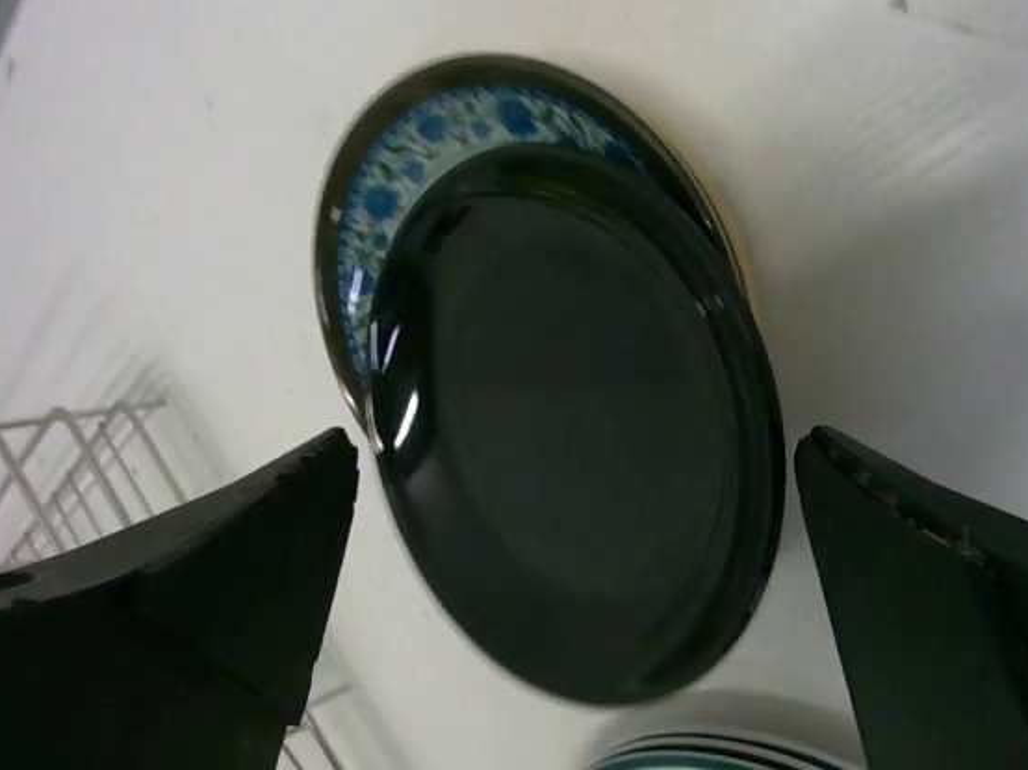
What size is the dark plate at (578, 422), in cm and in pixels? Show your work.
Physical span ≈ 15.4 cm
Opposite edges: (510, 147), (641, 699)
Apparent span = √((641 − 510)² + (699 − 147)²) = 567 px
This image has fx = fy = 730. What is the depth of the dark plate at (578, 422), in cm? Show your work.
Depth = focal length × physical span / apparent span = 730 × 15.4 / 567 = 19.8 cm
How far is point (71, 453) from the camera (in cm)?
39.1
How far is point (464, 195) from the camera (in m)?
0.206
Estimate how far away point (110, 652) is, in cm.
7.1
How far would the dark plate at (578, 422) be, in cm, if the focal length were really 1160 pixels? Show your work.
Depth = focal length × physical span / apparent span = 1160 × 15.4 / 567 = 31.5 cm
